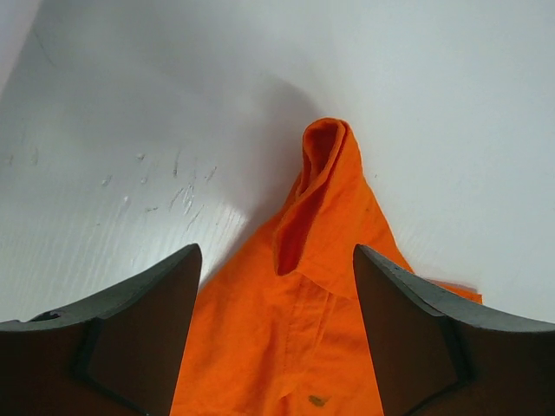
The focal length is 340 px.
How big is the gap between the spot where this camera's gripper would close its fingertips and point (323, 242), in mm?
55

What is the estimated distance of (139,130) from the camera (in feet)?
0.61

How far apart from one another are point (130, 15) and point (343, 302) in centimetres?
23.0

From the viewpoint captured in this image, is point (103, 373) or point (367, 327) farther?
point (367, 327)

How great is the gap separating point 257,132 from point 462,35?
0.495 feet

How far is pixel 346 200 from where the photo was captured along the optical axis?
7.64 inches

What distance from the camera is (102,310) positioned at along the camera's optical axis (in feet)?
0.26

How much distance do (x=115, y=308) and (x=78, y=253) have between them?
0.466 feet

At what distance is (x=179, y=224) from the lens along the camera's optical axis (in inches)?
8.27

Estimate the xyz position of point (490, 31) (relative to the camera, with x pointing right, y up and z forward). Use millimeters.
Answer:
(141, 122, 226)

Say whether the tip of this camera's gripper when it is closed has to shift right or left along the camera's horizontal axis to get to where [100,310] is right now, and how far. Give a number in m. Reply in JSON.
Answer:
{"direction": "left", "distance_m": 0.040}

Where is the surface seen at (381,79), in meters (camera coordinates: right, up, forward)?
(0.065, 0.086, 0.216)

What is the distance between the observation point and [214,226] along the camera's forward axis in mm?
217

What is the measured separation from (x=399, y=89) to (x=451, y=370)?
197 millimetres

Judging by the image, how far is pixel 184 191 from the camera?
0.20m

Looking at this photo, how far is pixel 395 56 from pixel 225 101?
0.365ft

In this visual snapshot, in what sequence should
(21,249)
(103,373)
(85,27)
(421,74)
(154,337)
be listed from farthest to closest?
(421,74) → (21,249) → (85,27) → (154,337) → (103,373)

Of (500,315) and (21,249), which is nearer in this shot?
(500,315)

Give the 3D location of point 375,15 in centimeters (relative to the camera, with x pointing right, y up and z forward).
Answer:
(5.7, 11.8, 20.1)

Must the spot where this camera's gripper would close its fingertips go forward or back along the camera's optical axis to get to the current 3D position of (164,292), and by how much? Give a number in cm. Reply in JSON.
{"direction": "back", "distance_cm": 4.5}

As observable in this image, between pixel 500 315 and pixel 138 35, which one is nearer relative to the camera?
pixel 500 315

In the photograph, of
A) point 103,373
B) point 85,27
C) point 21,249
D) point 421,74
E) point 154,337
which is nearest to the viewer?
point 103,373

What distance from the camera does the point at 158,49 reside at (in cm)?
17.5

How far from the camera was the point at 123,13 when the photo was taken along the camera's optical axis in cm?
16.6

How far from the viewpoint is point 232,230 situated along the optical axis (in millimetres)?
222

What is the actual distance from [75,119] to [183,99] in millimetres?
56

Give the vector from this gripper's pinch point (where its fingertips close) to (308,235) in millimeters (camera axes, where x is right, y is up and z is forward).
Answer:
(16, 6, 22)
